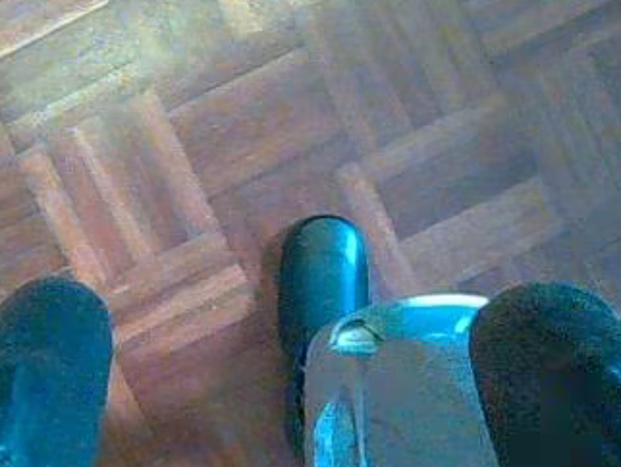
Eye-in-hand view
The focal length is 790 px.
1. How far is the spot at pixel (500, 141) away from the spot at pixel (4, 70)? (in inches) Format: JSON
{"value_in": 16.3}
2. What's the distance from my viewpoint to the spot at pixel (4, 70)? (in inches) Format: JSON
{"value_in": 25.0}
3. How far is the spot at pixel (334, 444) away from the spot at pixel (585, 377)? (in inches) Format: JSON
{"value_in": 10.8}
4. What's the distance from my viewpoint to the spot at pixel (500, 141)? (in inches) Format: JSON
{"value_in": 26.0}
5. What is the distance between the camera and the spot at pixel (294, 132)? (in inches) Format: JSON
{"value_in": 25.6}
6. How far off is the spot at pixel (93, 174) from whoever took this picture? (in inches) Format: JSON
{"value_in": 25.2}
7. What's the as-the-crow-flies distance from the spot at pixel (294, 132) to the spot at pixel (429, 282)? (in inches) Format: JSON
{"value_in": 6.6}
